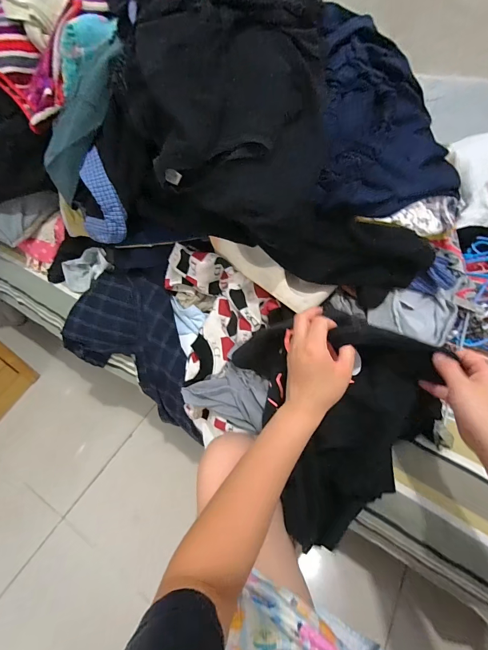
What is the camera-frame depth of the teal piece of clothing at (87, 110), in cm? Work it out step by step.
Edge pixels: (97, 16), (61, 196)
Real size across the view ≈ 31.5 cm
Size in pixels = sqrt((97 - 61)^2 + (196 - 16)^2) = 184 px
Focal length ≈ 320 px
Distance = focal length * real size / size in pixels = 320 * 31.5 / 184 = 54.8 cm
